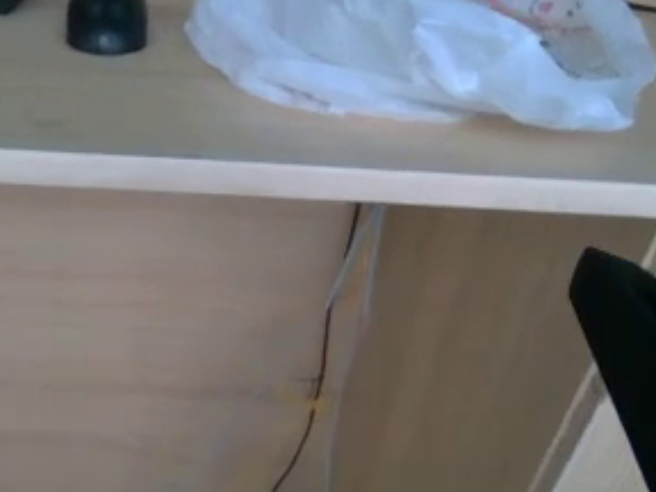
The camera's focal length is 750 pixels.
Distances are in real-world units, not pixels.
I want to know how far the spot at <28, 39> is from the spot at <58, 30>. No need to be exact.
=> 3 centimetres
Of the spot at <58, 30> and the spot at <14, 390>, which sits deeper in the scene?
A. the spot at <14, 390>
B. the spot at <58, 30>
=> A.
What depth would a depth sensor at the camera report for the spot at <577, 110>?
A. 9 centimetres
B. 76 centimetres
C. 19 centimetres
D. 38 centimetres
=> D.
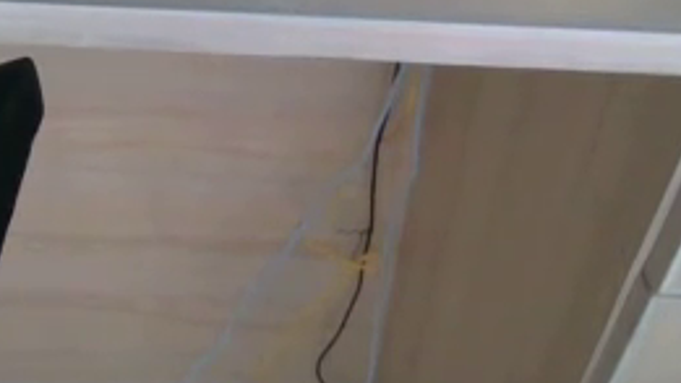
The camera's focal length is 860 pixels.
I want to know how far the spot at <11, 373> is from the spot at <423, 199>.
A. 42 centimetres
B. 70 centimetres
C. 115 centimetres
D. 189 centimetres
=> B.
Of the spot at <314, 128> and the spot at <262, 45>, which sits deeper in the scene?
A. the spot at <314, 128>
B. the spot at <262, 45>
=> A.
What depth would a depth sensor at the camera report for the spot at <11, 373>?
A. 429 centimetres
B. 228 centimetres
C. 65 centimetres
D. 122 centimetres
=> D.
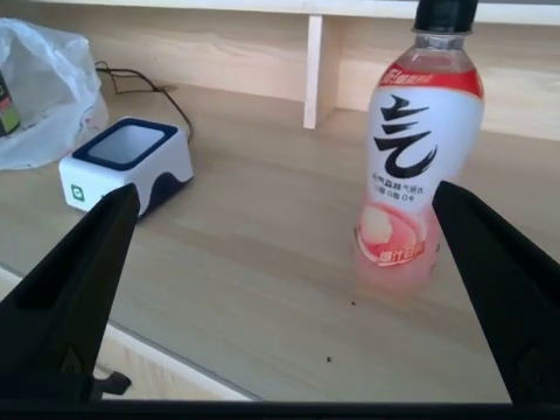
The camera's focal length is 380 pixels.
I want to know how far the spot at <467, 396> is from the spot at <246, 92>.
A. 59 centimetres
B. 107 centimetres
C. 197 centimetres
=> A.
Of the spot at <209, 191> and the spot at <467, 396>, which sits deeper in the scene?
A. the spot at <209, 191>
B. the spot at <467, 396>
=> A.
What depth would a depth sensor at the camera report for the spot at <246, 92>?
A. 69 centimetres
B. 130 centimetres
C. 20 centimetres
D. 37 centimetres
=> A.
